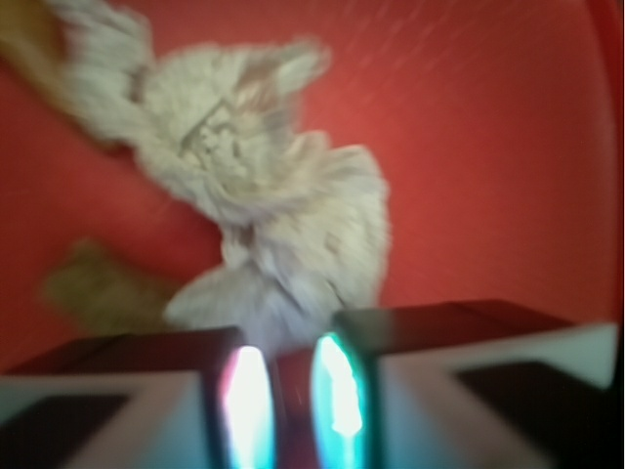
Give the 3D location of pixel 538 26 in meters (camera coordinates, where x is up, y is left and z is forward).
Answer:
(0.083, -0.094, 0.113)

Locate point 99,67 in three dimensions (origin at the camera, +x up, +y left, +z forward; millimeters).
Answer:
(44, 50, 77)

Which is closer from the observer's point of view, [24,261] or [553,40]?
[24,261]

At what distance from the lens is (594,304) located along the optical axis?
132 mm

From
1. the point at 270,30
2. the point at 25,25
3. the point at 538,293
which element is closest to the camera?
the point at 25,25

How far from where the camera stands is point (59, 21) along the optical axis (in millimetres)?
72

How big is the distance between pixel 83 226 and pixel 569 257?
17.6 cm

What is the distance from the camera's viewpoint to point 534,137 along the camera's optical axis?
4.55 inches

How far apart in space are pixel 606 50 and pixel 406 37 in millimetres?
105

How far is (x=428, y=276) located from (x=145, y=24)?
0.374 ft

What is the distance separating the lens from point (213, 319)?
8.3 centimetres

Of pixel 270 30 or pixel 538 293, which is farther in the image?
pixel 538 293

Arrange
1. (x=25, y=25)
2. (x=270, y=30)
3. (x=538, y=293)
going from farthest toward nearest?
(x=538, y=293) > (x=270, y=30) > (x=25, y=25)

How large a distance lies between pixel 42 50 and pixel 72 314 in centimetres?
6.8

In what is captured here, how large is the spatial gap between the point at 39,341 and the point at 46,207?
0.120 ft

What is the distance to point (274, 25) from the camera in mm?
90

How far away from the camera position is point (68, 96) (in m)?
0.077

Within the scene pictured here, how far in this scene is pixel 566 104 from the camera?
0.390ft

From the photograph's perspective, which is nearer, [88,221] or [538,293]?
[88,221]

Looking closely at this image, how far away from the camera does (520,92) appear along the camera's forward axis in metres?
0.113

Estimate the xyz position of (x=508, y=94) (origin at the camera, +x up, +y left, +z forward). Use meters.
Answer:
(0.053, -0.077, 0.111)

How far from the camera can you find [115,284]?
83mm
